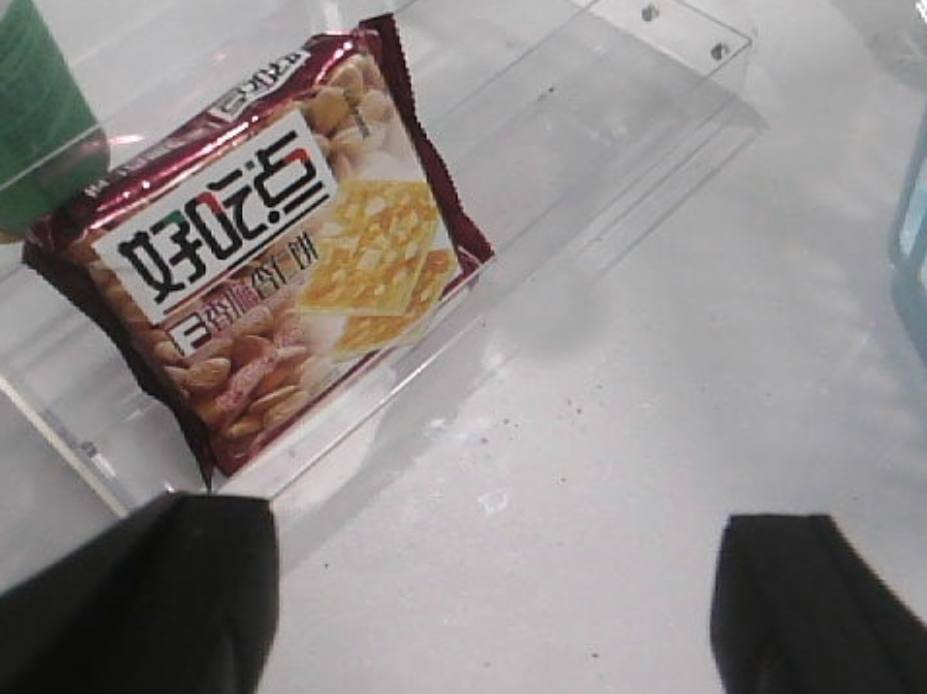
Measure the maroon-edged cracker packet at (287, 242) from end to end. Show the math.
Actual size ≈ 13.6 cm
Endpoints: (125, 354), (431, 145)
Size in the image = sqrt((431 - 125)^2 + (354 - 145)^2) = 371 px
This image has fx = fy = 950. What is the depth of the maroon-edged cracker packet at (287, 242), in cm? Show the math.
Depth = focal length * actual size / size in the image = 950 * 13.6 / 371 = 34.8 cm
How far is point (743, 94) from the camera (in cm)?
48.2
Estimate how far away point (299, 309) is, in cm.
34.6
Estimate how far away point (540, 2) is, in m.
0.529
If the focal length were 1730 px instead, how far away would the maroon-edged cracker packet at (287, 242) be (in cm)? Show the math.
Depth = focal length * actual size / size in the image = 1730 * 13.6 / 371 = 63.4 cm
